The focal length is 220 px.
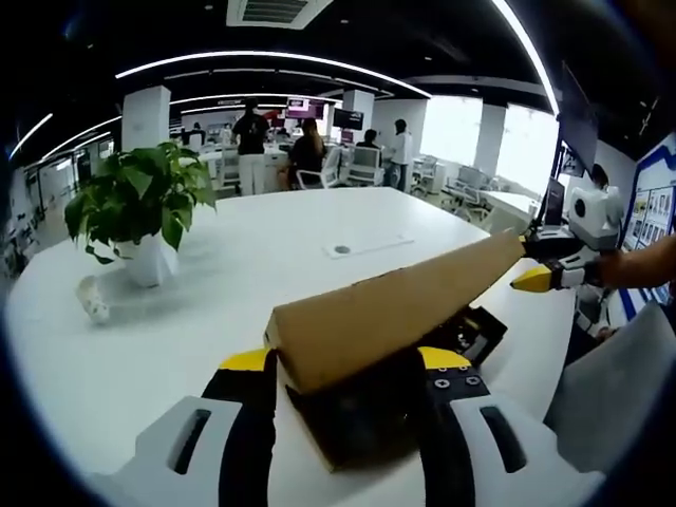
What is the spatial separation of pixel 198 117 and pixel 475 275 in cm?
726.3

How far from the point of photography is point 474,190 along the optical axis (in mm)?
3462

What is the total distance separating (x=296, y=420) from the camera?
0.680 feet

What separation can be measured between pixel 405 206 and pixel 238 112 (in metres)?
6.588

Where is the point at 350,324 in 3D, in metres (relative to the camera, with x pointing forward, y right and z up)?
(0.104, 0.002, -0.036)

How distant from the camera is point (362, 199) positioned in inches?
39.89

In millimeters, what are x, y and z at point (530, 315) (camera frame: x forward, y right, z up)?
(390, 458, -160)

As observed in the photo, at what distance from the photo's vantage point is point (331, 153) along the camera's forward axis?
2625 mm

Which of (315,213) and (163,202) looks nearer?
(163,202)

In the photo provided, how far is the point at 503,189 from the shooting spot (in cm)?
364.0

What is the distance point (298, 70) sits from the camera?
4.055 metres

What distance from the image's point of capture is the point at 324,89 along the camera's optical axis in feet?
18.688

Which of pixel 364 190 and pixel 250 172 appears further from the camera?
pixel 250 172

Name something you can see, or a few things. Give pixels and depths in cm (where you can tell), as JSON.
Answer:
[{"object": "round grey grommet", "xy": [341, 250], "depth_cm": 57.6}, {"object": "round white table", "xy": [211, 275], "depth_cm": 42.4}, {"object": "small crumpled clear cup", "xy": [93, 306]}, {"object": "shoe box", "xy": [391, 423]}, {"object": "potted plant", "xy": [142, 210]}]

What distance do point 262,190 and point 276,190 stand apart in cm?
25.4

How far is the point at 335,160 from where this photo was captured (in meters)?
2.833

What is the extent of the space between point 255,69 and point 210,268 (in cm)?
552.7

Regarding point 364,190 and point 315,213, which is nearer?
point 315,213
